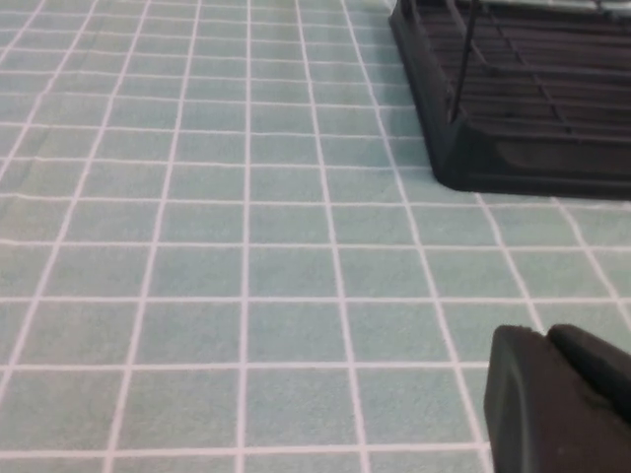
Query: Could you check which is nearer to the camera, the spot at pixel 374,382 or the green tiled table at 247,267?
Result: The spot at pixel 374,382.
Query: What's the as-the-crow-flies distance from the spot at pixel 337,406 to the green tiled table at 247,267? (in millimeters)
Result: 118 mm.
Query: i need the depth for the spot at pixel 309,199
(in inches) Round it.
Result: 17 in.
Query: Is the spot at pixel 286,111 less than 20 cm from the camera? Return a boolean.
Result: False
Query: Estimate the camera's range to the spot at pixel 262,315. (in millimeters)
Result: 351 mm.
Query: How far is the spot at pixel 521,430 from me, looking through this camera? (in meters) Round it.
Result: 0.10 m.
